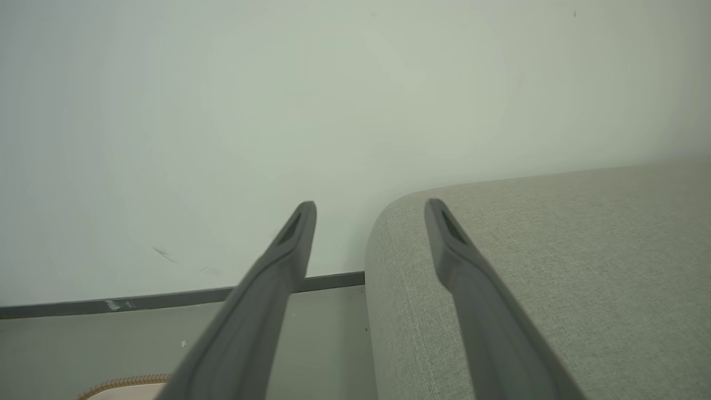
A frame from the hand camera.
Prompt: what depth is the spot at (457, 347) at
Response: Roughly 8.7 inches from the viewpoint.

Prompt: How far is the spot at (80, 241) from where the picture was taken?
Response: 22.8 inches.

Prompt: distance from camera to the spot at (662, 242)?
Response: About 10.2 inches.

